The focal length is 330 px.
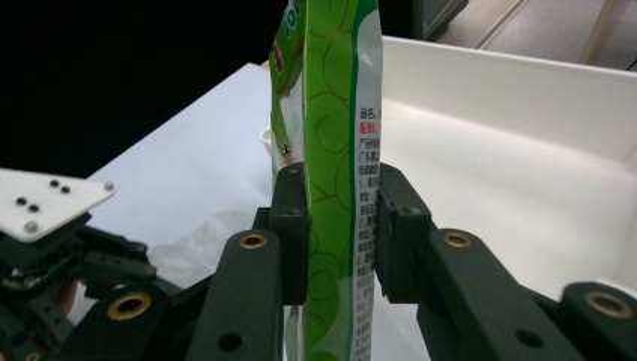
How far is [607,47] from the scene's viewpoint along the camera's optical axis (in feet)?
4.598

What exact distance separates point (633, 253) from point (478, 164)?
0.440 feet

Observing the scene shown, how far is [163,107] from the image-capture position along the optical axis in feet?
3.866

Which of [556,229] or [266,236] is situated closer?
[266,236]

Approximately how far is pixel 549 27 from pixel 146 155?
196.3 cm

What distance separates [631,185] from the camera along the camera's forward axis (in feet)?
0.905

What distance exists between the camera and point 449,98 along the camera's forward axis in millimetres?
362

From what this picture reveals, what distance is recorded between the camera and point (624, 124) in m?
0.273

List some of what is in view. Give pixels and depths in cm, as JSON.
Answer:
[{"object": "tray", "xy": [519, 143], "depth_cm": 33.2}, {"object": "packet", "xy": [329, 104], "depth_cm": 7.4}]

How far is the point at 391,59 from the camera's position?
37.9 cm

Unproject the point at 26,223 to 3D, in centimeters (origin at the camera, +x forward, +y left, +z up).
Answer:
(17.0, 15.3, -2.3)

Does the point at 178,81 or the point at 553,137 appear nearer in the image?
the point at 553,137

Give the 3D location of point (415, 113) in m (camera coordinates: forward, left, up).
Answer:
(0.395, -0.118, 0.081)

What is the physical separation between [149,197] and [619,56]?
181.9cm

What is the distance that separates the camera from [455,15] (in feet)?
6.111

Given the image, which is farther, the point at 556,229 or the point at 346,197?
the point at 556,229

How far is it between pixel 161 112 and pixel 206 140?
85.7cm

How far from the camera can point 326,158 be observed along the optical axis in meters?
0.077
